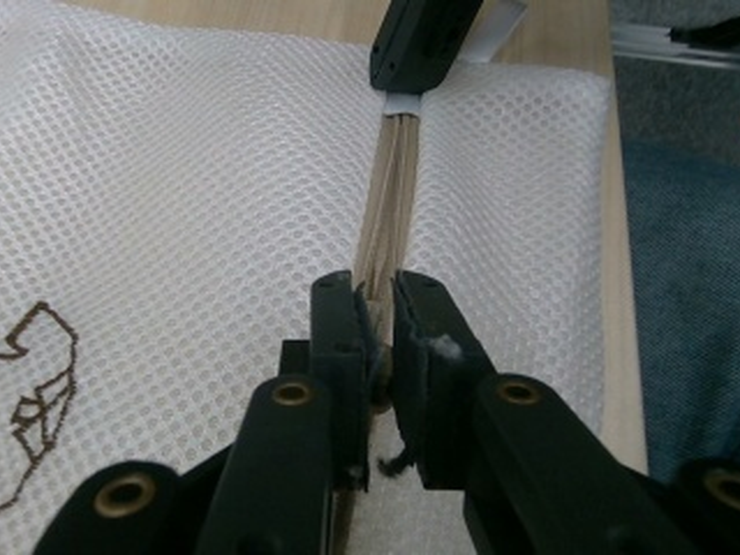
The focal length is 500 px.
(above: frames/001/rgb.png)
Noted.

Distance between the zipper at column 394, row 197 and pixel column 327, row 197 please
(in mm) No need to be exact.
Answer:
22 millimeters or so.
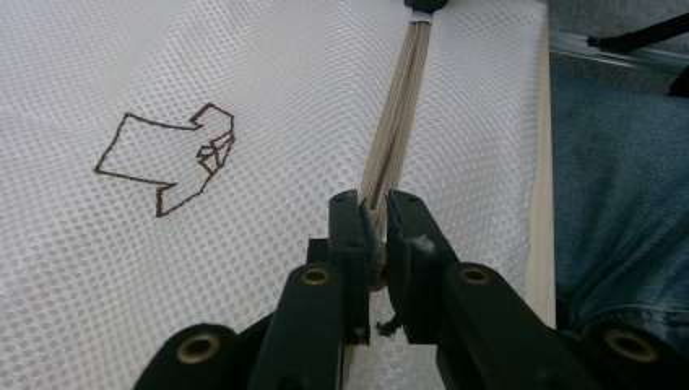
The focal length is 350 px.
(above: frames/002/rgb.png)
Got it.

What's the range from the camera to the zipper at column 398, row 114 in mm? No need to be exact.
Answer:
Somewhere near 180 millimeters.
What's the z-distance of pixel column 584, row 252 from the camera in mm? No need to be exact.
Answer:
About 241 millimeters.
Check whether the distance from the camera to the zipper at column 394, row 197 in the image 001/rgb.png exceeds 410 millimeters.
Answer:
no
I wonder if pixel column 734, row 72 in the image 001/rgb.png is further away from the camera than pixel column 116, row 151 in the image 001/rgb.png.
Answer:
yes
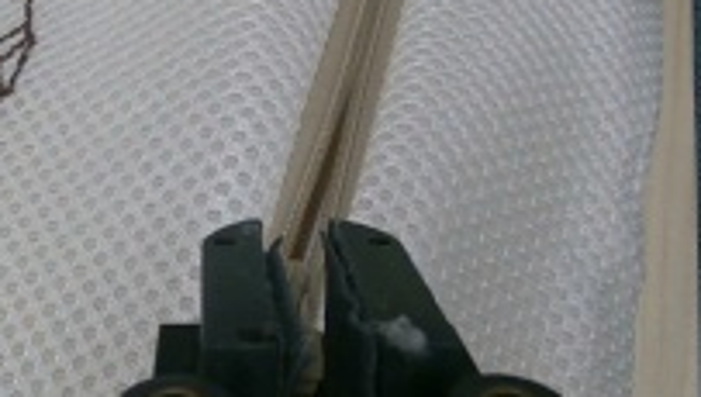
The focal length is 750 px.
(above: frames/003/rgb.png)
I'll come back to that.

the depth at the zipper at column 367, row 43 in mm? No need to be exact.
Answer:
The zipper at column 367, row 43 sits about 180 millimeters away.
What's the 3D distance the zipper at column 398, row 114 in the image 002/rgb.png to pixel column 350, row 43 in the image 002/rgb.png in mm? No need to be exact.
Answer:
58 millimeters
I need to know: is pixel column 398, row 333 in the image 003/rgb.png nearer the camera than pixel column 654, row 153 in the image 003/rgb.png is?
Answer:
yes
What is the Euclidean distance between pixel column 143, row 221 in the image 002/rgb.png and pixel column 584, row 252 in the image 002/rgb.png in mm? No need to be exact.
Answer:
About 269 millimeters apart.
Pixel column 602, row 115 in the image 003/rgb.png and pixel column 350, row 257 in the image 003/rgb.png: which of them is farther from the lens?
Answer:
That would be pixel column 602, row 115 in the image 003/rgb.png.
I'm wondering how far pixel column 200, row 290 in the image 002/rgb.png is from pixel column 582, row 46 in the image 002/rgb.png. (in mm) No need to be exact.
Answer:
Straight line: 1305 millimeters.
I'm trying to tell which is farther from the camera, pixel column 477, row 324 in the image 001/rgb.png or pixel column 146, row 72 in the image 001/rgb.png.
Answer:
Pixel column 146, row 72 in the image 001/rgb.png sits farther back.
